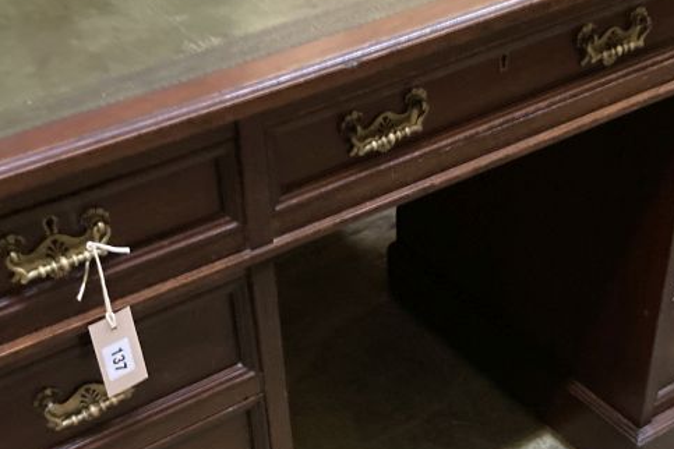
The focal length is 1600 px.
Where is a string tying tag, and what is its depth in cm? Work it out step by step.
Pixel: (99, 274)
Edges: (94, 240), (110, 328)
Apparent size = √((110 - 94)² + (328 - 240)²) = 89 px
Actual size ≈ 7.2 cm
Depth = focal length · actual size / apparent size = 1600 · 7.2 / 89 = 129.4 cm
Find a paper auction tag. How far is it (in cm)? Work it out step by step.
Pixel: (119, 352)
Edges: (113, 314), (124, 391)
Apparent size = √((124 - 113)² + (391 - 314)²) = 78 px
Actual size ≈ 6.5 cm
Depth = focal length · actual size / apparent size = 1600 · 6.5 / 78 = 133.3 cm
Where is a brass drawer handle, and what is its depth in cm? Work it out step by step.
Pixel: (52, 248)
Edges: (4, 267), (108, 226)
Apparent size = √((108 - 4)² + (267 - 226)²) = 112 px
Actual size ≈ 8.8 cm
Depth = focal length · actual size / apparent size = 1600 · 8.8 / 112 = 125.7 cm
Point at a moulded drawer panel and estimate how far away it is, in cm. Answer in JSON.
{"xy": [466, 96], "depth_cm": 144.4}
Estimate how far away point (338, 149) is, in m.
1.389
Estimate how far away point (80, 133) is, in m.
1.222
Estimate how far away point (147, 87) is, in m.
1.274
